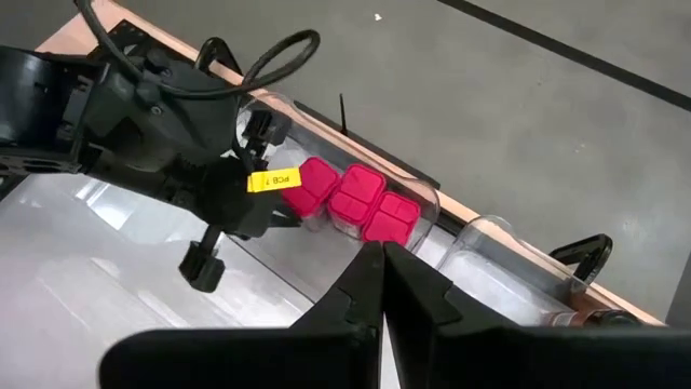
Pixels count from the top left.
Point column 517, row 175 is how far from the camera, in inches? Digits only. 55.4
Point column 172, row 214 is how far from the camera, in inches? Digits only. 19.1
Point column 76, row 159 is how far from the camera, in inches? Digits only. 8.6
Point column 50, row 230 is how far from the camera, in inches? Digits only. 19.0
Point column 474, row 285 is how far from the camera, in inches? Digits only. 17.1
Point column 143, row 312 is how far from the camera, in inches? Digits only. 17.3
